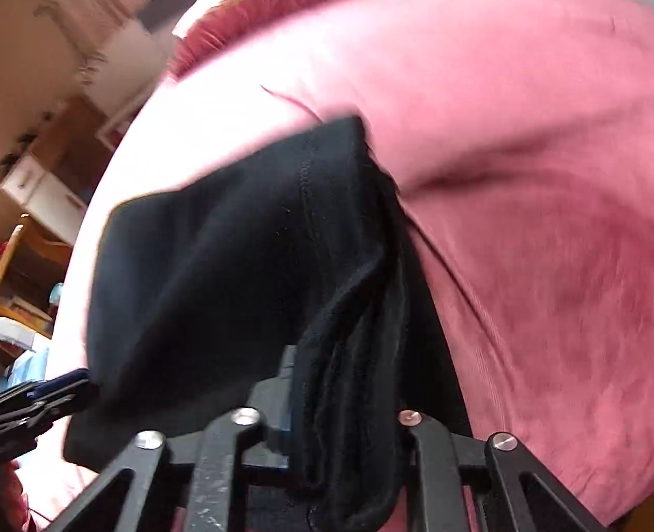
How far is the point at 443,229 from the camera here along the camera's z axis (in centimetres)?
19.7

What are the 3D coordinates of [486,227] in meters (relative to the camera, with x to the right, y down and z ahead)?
(0.103, -0.025, 0.186)

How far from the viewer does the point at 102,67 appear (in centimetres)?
125.5

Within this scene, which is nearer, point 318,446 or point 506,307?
point 318,446

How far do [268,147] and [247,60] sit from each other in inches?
21.55

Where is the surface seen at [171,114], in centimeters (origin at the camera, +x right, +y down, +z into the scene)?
(-32.9, -32.3, 56.4)

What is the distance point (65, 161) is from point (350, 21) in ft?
7.135

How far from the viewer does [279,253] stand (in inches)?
5.15

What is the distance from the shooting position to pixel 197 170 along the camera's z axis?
0.346m

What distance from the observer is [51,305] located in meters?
1.118

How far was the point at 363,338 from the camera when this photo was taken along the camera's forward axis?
0.099m

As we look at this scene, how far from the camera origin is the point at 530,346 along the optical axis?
0.144m

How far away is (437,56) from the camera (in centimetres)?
29.5

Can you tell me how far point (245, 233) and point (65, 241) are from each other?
156.8cm

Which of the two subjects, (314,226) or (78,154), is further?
(78,154)

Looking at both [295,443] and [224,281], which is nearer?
[295,443]

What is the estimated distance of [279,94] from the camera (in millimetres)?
369

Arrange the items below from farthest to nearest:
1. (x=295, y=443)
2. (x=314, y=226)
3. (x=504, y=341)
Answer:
1. (x=504, y=341)
2. (x=314, y=226)
3. (x=295, y=443)

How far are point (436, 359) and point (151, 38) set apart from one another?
2001 millimetres

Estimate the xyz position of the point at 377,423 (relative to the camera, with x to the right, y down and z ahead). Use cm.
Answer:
(1.4, 4.2, 7.8)

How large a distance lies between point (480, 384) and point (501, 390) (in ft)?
0.042

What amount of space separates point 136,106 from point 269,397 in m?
1.915

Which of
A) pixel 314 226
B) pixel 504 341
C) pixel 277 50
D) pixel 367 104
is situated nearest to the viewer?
pixel 314 226
